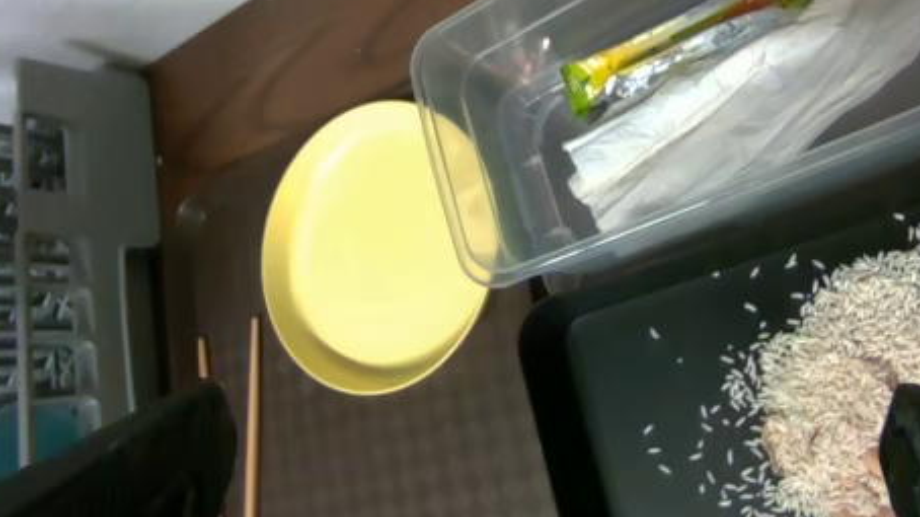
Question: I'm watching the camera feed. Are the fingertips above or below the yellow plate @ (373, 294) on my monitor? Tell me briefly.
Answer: The fingertips appear below the yellow plate @ (373, 294) in the shot.

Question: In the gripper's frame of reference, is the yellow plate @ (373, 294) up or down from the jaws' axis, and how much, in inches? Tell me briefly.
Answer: You'd move 6.5 inches down.

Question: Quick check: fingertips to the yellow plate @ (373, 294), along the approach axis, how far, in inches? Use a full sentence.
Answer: The approach depth from the fingertips to the yellow plate @ (373, 294) is about 11.6 inches.

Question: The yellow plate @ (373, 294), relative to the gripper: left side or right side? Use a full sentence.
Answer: To center on the yellow plate @ (373, 294), the arm must translate left.

